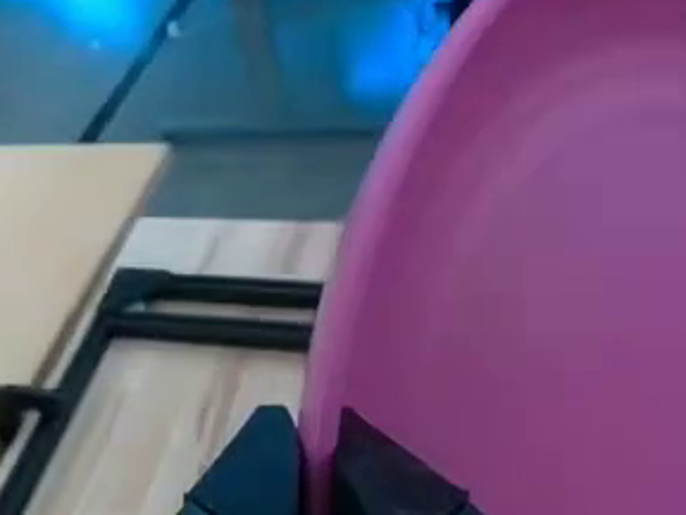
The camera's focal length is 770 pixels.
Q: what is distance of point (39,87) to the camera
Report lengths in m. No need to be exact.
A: 2.86 m
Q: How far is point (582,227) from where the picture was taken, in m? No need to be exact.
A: 0.15 m
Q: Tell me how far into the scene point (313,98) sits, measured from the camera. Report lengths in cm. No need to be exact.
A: 259 cm
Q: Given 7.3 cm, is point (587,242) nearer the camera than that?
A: nope
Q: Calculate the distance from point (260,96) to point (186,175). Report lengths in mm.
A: 358 mm
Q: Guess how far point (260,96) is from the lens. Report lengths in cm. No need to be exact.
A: 249 cm
